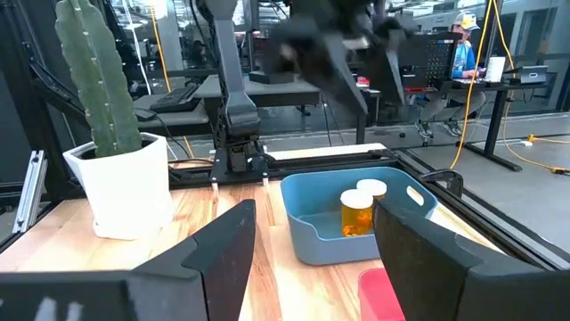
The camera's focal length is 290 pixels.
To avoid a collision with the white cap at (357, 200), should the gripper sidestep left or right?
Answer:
Left
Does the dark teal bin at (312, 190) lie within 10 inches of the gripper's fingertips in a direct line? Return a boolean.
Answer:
False
